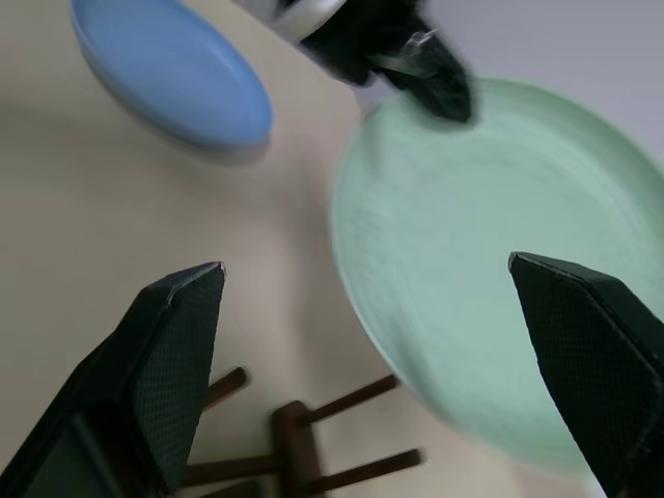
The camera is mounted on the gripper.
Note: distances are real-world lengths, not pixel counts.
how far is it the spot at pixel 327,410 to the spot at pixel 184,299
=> My estimate is 18.8 centimeters.
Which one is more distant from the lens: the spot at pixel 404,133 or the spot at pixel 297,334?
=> The spot at pixel 297,334 is farther.
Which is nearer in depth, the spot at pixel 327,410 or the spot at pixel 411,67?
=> The spot at pixel 411,67 is nearer the lens.
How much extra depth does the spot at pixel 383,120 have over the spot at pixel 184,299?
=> The spot at pixel 383,120 is 14.3 centimeters farther back.
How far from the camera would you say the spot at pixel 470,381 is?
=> Around 17.0 centimeters.
